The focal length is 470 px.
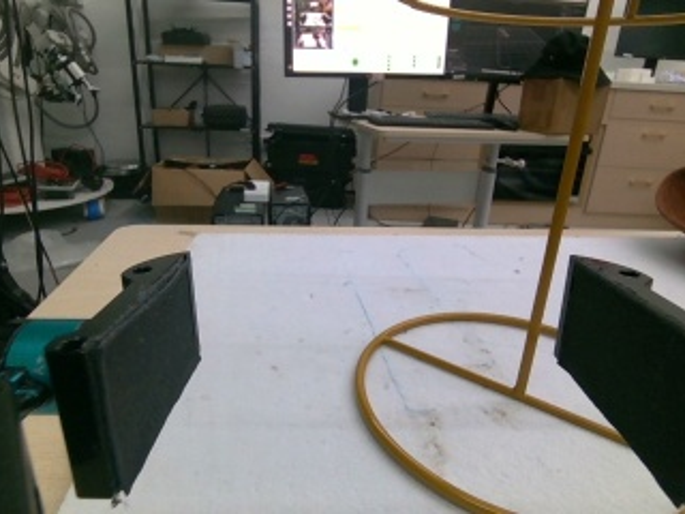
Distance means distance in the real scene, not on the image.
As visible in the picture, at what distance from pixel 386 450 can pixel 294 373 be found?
69 mm

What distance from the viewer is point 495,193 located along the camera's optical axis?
290.9 cm

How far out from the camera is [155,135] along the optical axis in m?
2.989

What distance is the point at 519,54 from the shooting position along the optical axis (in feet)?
6.151

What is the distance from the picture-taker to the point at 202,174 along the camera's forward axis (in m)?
2.443

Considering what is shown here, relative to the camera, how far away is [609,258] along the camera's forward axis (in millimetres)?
442

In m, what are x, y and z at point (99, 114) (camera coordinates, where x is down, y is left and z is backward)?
(-0.935, 1.595, -3.001)

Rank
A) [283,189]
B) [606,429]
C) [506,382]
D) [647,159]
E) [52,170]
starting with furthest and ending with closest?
[647,159]
[52,170]
[283,189]
[506,382]
[606,429]

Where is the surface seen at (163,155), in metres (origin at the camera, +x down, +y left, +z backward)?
(-0.695, 1.221, -3.143)

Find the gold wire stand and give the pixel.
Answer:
(564, 215)

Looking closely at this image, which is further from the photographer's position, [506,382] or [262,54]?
[262,54]

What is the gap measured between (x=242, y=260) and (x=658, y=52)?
348.2 cm

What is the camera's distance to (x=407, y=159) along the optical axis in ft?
8.781

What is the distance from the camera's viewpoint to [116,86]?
2955 mm

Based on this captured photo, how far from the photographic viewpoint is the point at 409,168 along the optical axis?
8.811 feet

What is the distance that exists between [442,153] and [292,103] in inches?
44.05

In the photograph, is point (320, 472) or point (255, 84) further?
point (255, 84)

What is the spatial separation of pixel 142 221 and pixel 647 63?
3.272 m
